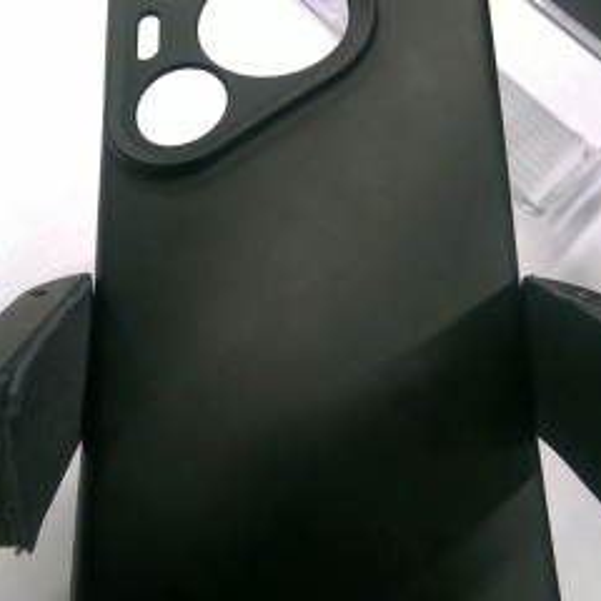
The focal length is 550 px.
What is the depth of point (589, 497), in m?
0.20
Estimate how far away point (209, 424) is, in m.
0.09
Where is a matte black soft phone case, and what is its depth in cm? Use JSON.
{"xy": [311, 457], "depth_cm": 8.8}
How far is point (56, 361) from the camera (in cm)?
8.2
